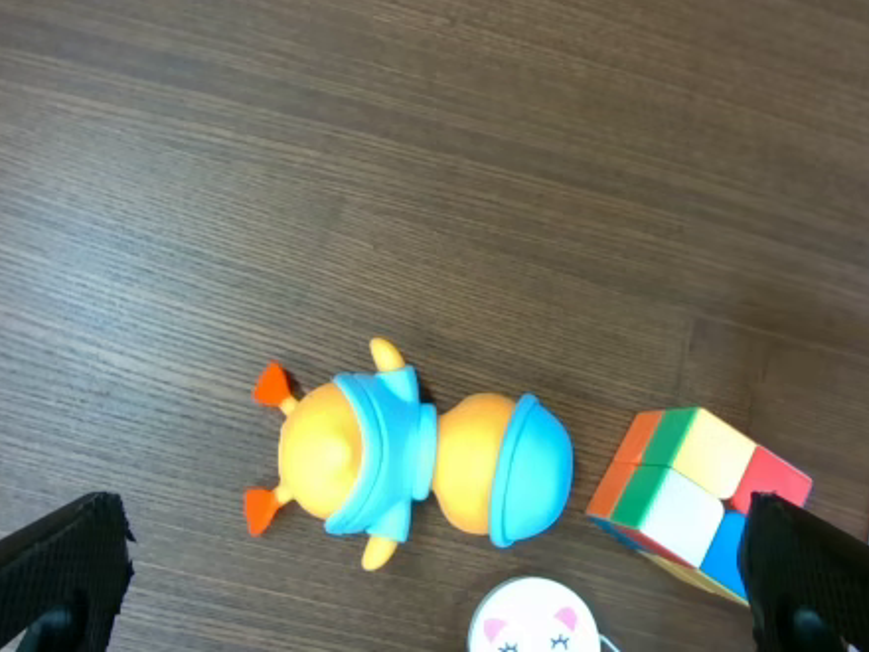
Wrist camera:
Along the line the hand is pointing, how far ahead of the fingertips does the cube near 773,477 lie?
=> 10.3 cm
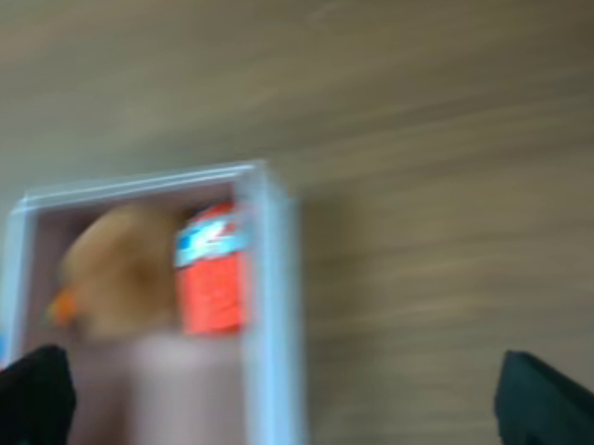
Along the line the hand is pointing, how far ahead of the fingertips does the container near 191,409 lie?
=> 23.5 cm
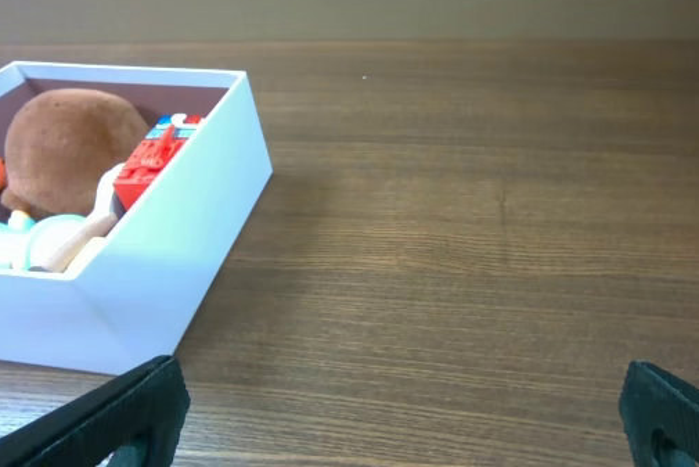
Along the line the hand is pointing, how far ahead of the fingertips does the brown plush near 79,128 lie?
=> 21.7 cm
